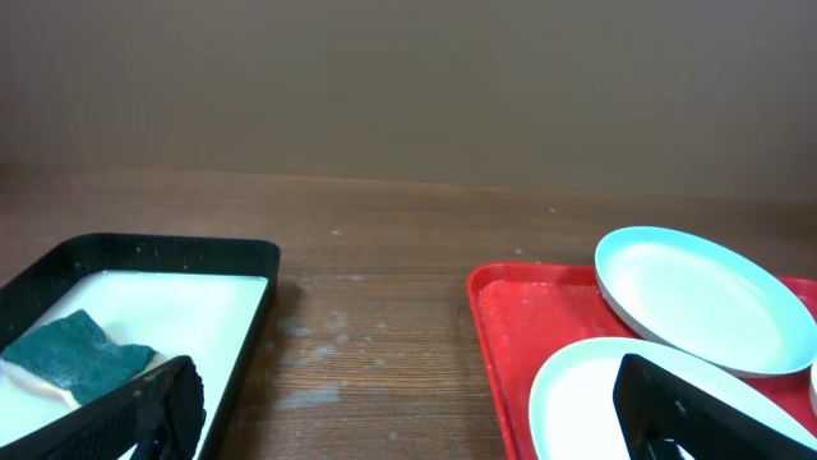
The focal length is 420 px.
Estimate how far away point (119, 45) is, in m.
0.509
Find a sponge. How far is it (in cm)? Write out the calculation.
Position in the image: (67, 352)
Opposite edges: (60, 387), (95, 323)
Apparent span = √((95 - 60)² + (387 - 323)²) = 73 px
Physical span ≈ 4.9 cm
Depth = focal length · physical span / apparent span = 420 · 4.9 / 73 = 28.2 cm
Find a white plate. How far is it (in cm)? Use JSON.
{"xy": [702, 302], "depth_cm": 40.5}
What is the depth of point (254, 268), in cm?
37.7
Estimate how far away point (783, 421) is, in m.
0.279
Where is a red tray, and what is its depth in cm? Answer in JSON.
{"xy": [540, 308], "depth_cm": 38.4}
